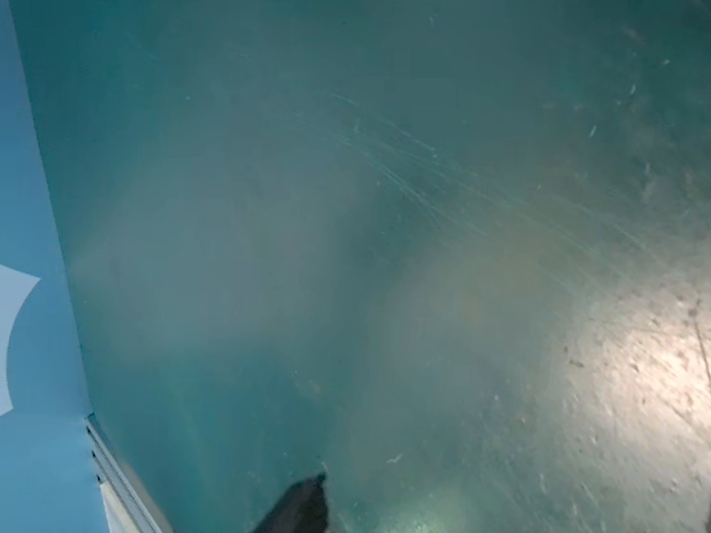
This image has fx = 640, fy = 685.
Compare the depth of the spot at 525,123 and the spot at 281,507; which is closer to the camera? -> the spot at 281,507
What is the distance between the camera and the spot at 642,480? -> 15.7 centimeters
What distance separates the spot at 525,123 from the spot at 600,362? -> 6.0 centimeters
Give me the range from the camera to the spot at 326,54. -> 22.3 centimeters
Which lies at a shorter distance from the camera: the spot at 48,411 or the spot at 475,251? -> the spot at 475,251
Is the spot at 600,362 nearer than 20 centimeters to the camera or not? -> yep
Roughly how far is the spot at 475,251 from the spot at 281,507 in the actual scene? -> 10.7 centimeters
